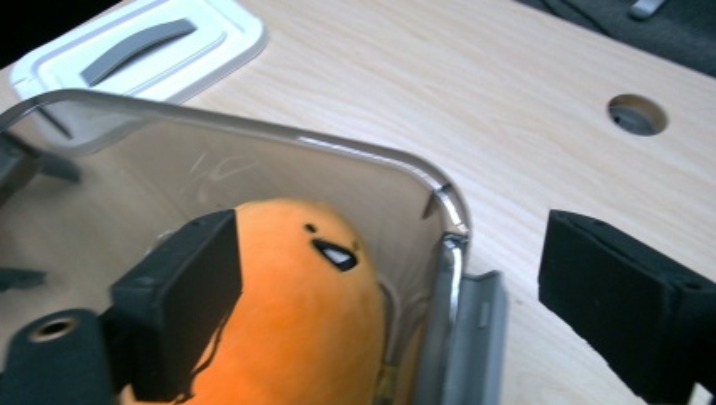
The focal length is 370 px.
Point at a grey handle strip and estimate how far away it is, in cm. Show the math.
Pixel: (151, 37)
Edges: (82, 77), (184, 20)
Span in pixels = sqrt((184 - 82)**2 + (77 - 20)**2) = 117 px
True span ~ 12.0 cm
Depth = focal length * true span / span in pixels = 370 * 12.0 / 117 = 37.9 cm
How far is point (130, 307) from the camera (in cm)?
6.1
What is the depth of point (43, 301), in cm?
27.3
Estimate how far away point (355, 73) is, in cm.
37.0
